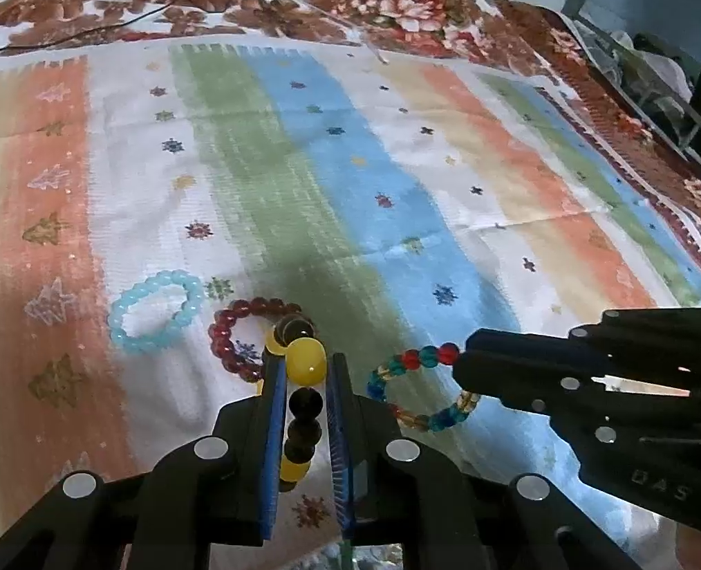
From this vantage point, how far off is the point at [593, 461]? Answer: Depth: 10.3 centimeters.
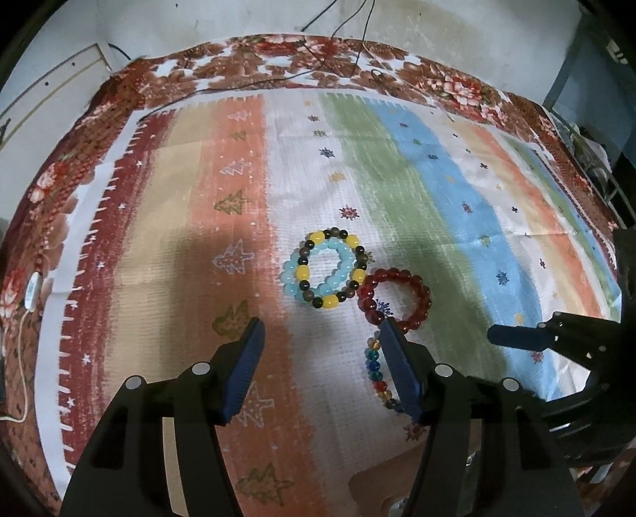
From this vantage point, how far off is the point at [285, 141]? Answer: Depth: 33.2 centimeters.
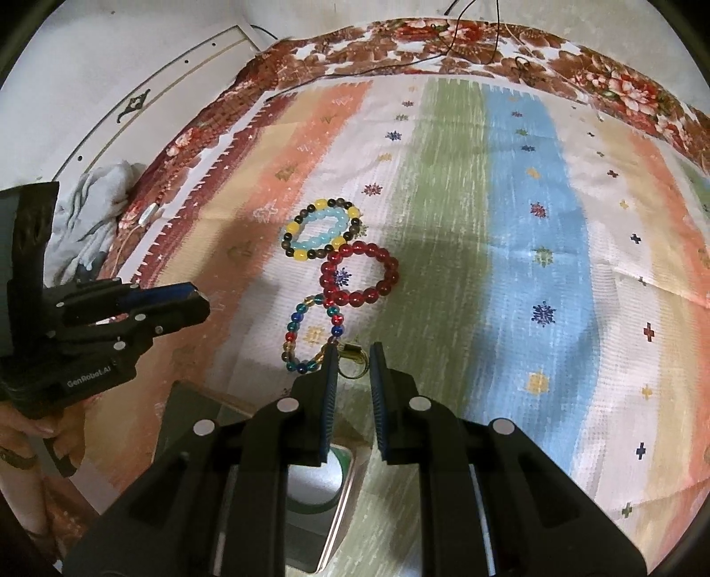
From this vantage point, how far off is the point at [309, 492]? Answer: Depth: 16.9 centimeters.
